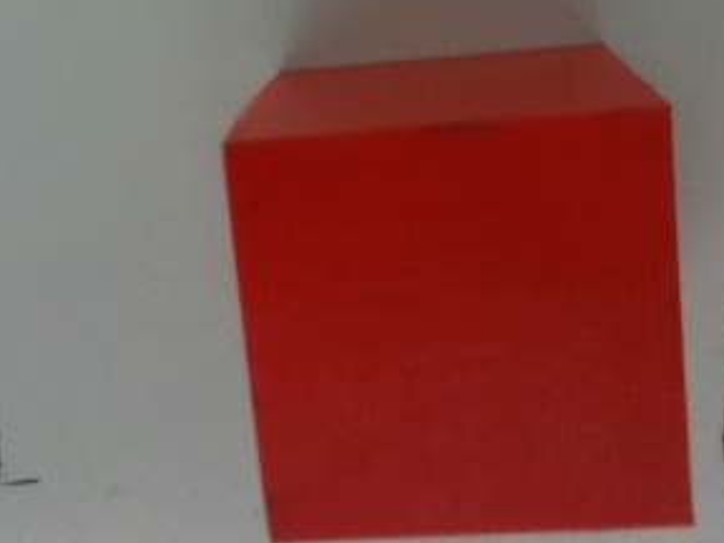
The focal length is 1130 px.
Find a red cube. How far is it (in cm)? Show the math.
Location: (456, 197)
Endpoints: (242, 305), (676, 283)
Size in the image = √((676 − 242)² + (305 − 283)²) = 435 px
True size ≈ 4.8 cm
Depth = focal length × true size ÷ size in the image = 1130 × 4.8 ÷ 435 = 12.5 cm
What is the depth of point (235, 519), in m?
0.19
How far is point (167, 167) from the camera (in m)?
0.18
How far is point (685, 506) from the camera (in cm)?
12.9
